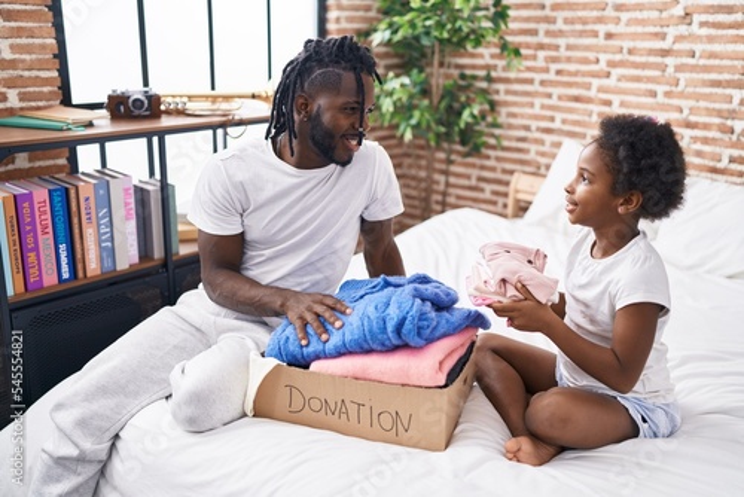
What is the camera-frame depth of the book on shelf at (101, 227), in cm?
235.5
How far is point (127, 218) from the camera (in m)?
2.422
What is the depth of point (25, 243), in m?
2.150
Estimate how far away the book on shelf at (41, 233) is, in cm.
219.1
